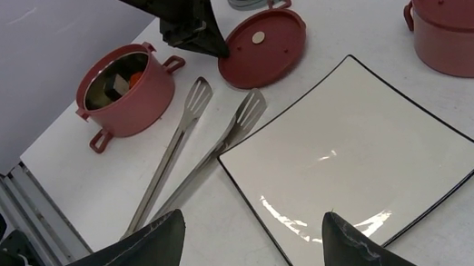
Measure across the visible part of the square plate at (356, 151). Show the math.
Actual size ~ 21.2 cm
Edge pixels: (266, 229), (421, 108)
Size in the image = sqrt((421 - 266)**2 + (229 - 108)**2) = 197 px
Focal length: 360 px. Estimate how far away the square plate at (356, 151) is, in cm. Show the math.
Depth = focal length * actual size / size in the image = 360 * 21.2 / 197 = 38.7 cm
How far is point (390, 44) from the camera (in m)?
0.467
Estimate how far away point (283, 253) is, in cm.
35.7
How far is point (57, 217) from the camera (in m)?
0.562
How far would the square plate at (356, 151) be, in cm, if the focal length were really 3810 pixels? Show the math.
Depth = focal length * actual size / size in the image = 3810 * 21.2 / 197 = 410.0 cm
